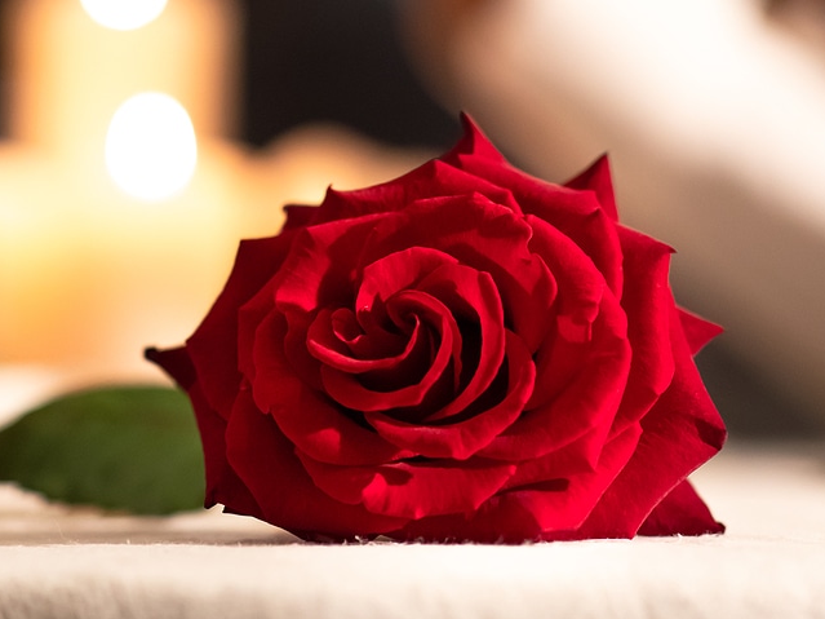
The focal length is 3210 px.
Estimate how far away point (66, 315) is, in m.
1.256
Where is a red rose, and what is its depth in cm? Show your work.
Position in the image: (452, 365)
Edges: (147, 356), (696, 372)
Span in pixels = sqrt((696 - 147)**2 + (372 - 356)**2) = 549 px
Physical span ~ 10.7 cm
Distance = focal length * physical span / span in pixels = 3210 * 10.7 / 549 = 62.6 cm
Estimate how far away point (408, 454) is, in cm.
61.5
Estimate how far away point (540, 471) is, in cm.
61.6
